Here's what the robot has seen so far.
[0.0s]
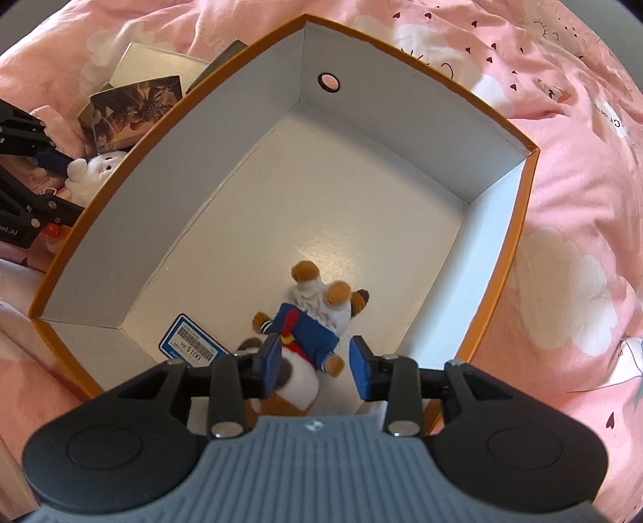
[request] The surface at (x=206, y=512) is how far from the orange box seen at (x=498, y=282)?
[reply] Measured in 3D, the distance from the orange box seen at (x=498, y=282) to the surface at (x=206, y=512) is 17.5 cm.
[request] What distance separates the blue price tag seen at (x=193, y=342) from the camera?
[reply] The blue price tag seen at (x=193, y=342) is at a depth of 23.0 cm.
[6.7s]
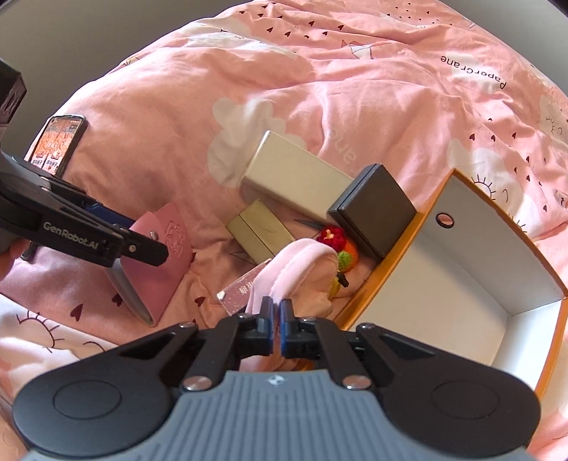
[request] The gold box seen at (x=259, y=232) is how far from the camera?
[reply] The gold box seen at (x=259, y=232) sits 25.2 cm from the camera.
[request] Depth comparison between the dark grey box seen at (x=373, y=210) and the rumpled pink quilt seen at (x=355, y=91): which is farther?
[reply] Comparing the rumpled pink quilt seen at (x=355, y=91) and the dark grey box seen at (x=373, y=210), the more distant object is the rumpled pink quilt.
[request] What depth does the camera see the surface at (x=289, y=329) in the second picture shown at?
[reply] The surface at (x=289, y=329) in the second picture shown appears at a camera distance of 9.5 cm.
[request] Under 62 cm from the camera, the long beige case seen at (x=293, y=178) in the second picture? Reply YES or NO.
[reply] YES.
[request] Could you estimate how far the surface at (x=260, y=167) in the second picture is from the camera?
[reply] The distance between the camera and the surface at (x=260, y=167) in the second picture comes out to 26.6 cm.
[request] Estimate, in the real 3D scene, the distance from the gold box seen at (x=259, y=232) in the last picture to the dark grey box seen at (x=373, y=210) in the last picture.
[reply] A string stretched from the gold box seen at (x=259, y=232) in the last picture to the dark grey box seen at (x=373, y=210) in the last picture would measure 11.6 cm.
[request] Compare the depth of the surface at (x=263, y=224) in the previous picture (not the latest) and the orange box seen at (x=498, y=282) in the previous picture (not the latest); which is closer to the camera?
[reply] The surface at (x=263, y=224) in the previous picture (not the latest) and the orange box seen at (x=498, y=282) in the previous picture (not the latest) differ in depth, and the closer of them is the orange box seen at (x=498, y=282) in the previous picture (not the latest).
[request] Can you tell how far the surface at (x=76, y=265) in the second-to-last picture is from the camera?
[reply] The z-distance from the camera to the surface at (x=76, y=265) in the second-to-last picture is 14.9 cm.
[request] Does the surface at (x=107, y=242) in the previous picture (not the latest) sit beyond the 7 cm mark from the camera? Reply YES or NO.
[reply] YES.
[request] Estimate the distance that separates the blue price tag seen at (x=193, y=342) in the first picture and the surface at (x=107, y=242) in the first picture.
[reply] The segment joining the blue price tag seen at (x=193, y=342) in the first picture and the surface at (x=107, y=242) in the first picture has a length of 10.7 cm.
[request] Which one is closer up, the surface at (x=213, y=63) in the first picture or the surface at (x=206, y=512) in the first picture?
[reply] Comparing the surface at (x=213, y=63) in the first picture with the surface at (x=206, y=512) in the first picture, the nearer to the camera is the surface at (x=206, y=512) in the first picture.
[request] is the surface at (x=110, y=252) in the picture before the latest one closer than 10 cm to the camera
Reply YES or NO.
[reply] NO.
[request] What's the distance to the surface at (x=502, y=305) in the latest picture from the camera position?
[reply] Looking through the camera, the surface at (x=502, y=305) in the latest picture is about 26.4 cm away.
